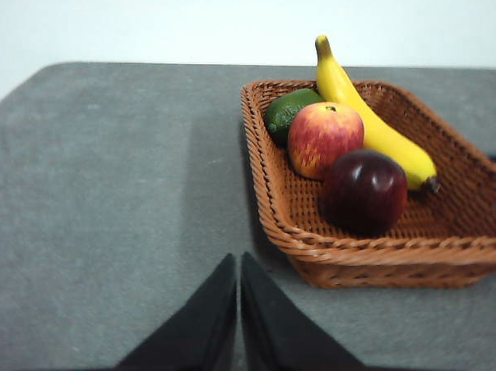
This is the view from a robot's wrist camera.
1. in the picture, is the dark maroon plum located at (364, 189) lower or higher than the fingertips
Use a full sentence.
The dark maroon plum located at (364, 189) is higher in the picture.
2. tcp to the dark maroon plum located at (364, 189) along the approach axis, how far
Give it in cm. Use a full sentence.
Depth-wise, along the approach, the dark maroon plum located at (364, 189) lies in front of the fingers by 14.4 cm.
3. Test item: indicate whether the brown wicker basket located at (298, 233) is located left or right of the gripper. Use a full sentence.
For alignment with the brown wicker basket located at (298, 233), the direction of travel is right.
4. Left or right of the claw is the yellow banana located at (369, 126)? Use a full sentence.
Aligning the TCP with the yellow banana located at (369, 126) requires a shift to the right.
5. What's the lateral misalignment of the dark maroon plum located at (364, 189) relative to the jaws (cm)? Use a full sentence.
The lateral shift required before the jaws line up with the dark maroon plum located at (364, 189) is 9.0 cm right.
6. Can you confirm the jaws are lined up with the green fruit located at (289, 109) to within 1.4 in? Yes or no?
no
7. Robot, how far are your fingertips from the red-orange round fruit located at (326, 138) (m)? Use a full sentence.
The Euclidean distance from the gripper fingertips to the red-orange round fruit located at (326, 138) is 0.224 m.
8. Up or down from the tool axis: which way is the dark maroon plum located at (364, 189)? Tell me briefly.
Shift down.
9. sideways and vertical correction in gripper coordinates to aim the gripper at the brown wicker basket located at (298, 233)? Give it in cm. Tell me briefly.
Go 3.4 cm right and 3.8 cm down.
